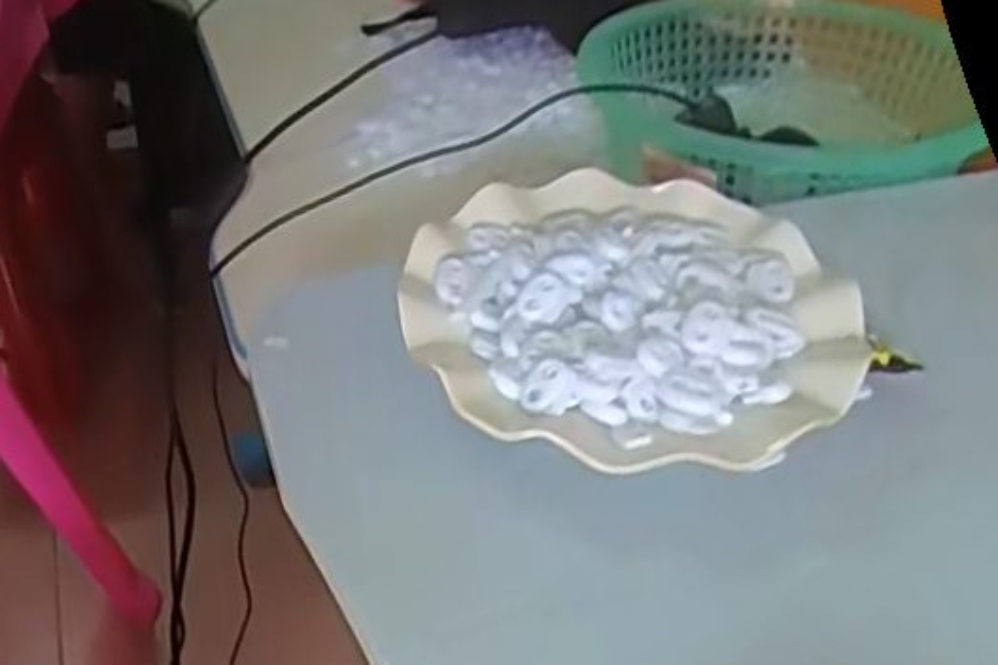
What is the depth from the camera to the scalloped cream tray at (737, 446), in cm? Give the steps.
Opposite edges: (401, 319), (865, 322)
Real size parallel to the image plane ≈ 18.6 cm
Apparent size = √((865 − 401)² + (322 − 319)²) = 464 px
Focal length ≈ 1080 px
Depth = focal length × real size / apparent size = 1080 × 18.6 / 464 = 43.3 cm
